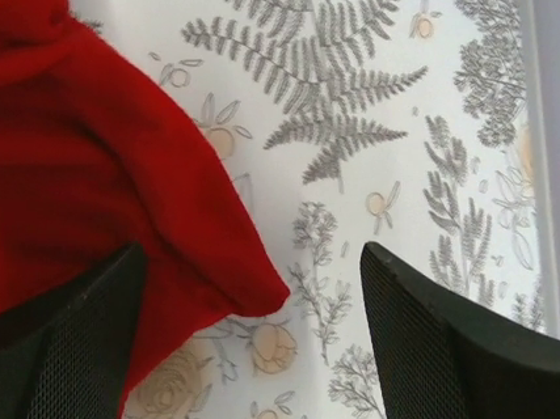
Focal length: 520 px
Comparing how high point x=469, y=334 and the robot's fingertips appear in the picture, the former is lower.
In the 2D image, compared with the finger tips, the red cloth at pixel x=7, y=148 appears higher.
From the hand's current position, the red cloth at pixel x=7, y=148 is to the left.
